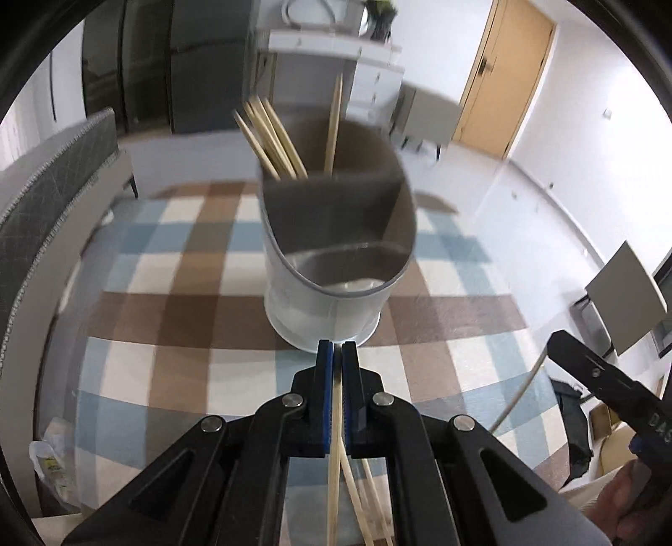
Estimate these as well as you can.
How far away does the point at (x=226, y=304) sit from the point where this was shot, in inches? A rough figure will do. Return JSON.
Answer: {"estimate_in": 10}
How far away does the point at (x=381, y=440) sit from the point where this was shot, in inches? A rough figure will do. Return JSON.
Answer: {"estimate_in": 3}
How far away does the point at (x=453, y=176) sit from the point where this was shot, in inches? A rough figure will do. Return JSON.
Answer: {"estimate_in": 59}
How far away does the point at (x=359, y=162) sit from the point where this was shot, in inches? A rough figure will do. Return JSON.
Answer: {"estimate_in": 7}
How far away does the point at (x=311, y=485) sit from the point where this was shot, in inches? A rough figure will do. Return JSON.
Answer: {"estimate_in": 7}
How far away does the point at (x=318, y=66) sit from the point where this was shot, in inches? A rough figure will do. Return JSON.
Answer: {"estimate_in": 59}
